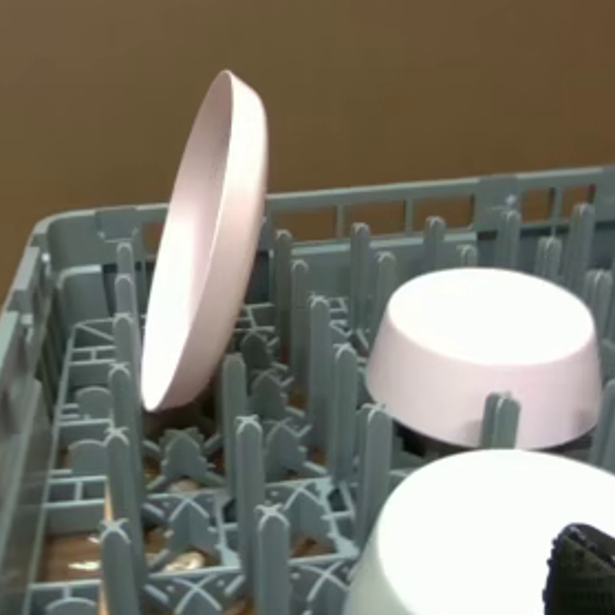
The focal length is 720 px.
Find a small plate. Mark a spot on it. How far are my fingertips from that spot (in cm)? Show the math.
Where the fingertips would meet: at (202, 562), depth ~ 9.5 cm
Small plate: at (221, 206), depth ~ 29.9 cm
Ahead = object depth - fingertip depth = 29.9 - 9.5 = 20.4 cm
Right of the fingertips ~ 0.8 cm
Down from the fingertips ~ -7.4 cm
Straight-line distance = sqrt(ahead**2 + right**2 + down**2) = sqrt(20.4**2 + 0.8**2 + (-7.4)**2) = 21.7 cm
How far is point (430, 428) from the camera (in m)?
0.338
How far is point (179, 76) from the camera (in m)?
0.565
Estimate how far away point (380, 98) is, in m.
0.589
